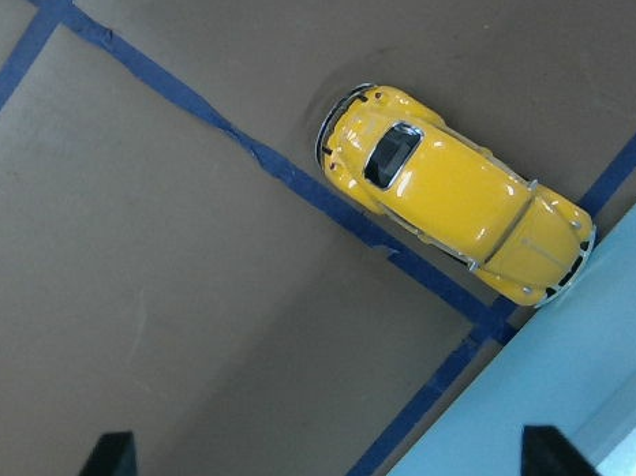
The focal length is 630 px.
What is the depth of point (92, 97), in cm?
27.8
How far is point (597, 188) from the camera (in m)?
0.279
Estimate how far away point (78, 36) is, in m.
0.273
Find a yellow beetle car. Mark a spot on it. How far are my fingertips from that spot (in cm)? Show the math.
Where the fingertips would meet: pixel (323, 443), depth: about 16.0 cm
Yellow beetle car: pixel (388, 150), depth: about 24.9 cm
Forward = object depth - fingertip depth = 24.9 - 16.0 = 8.9 cm
Right of the fingertips: about 3.2 cm
Down from the fingertips: about -8.3 cm
Distance = sqrt(forward^2 + right^2 + down^2) = sqrt(8.9^2 + 3.2^2 + (-8.3)^2) = 12.6 cm
